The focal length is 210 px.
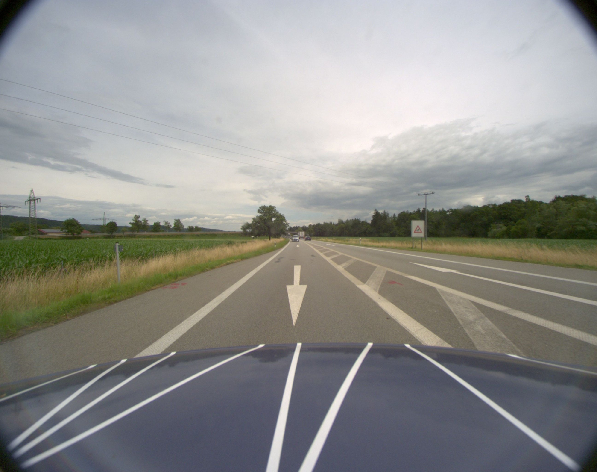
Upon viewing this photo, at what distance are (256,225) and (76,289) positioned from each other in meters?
56.6

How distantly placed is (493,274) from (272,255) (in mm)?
14976

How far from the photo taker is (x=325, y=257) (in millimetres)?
15142

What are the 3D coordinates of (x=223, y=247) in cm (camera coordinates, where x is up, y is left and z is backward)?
(-126, 1016, -2805)

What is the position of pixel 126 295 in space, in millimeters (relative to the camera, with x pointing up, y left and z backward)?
(-1585, 4813, -5823)

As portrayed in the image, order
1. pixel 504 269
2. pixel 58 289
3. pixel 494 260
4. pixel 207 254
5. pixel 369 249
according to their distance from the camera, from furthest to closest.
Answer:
pixel 369 249 > pixel 207 254 > pixel 494 260 > pixel 504 269 > pixel 58 289

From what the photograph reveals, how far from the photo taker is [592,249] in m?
17.7

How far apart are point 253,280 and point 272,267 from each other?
3.41 metres

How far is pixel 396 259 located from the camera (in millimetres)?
12415

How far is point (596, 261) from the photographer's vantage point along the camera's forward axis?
33.2ft

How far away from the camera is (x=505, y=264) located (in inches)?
365

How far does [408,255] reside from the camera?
13883mm

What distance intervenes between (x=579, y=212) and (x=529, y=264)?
11065cm

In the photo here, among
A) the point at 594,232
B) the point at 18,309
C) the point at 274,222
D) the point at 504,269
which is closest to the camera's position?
the point at 18,309

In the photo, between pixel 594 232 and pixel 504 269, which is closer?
pixel 504 269

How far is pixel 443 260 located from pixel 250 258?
40.8 feet

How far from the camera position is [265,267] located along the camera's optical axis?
11.4 m

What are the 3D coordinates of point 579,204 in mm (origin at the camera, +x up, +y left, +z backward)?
(11844, -97153, -72794)

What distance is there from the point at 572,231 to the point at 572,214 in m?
6.60

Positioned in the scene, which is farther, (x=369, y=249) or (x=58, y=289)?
(x=369, y=249)

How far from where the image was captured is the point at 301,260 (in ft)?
45.7

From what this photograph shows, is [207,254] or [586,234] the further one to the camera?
[586,234]

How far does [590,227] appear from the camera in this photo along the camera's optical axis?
71799 millimetres
